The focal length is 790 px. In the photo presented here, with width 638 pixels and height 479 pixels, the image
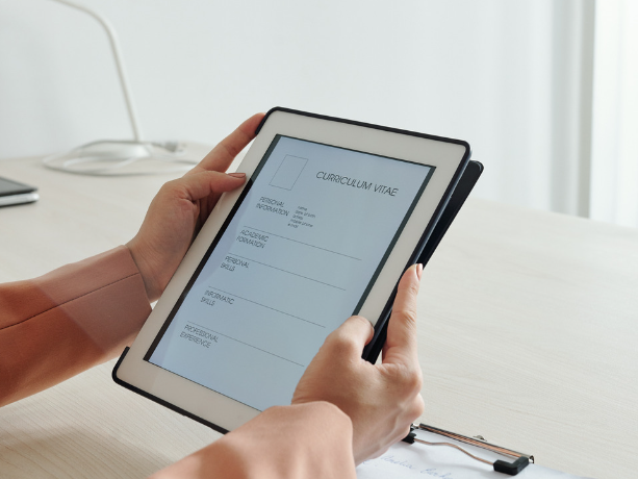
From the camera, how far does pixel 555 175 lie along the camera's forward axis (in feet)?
9.34

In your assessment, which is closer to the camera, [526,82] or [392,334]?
[392,334]

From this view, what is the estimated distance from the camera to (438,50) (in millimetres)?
2444

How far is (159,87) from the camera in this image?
1.95 metres

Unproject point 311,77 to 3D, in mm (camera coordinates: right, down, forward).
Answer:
(-20, -449, 2215)

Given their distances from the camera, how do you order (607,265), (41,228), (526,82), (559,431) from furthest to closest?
(526,82), (41,228), (607,265), (559,431)

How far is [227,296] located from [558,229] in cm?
69

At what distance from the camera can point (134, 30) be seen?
1874mm

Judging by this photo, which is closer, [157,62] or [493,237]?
[493,237]

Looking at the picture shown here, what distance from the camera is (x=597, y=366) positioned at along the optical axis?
0.68 m

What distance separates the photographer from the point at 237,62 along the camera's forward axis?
2.06 m

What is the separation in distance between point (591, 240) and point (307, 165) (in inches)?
23.3

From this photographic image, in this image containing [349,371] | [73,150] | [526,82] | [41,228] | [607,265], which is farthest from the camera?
[526,82]

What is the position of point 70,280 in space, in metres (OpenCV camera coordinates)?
(-0.21, 0.03, 0.67)

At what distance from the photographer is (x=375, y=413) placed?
1.53 ft

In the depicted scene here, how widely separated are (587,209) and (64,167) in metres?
1.93

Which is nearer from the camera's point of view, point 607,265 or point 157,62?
point 607,265

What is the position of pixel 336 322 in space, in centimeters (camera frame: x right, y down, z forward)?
(1, 6, 53)

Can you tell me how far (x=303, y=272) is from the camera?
0.57 meters

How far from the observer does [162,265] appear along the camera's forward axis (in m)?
0.68

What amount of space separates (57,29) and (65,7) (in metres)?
0.05

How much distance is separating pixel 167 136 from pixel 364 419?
5.28 feet

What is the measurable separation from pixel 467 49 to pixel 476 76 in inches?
3.6
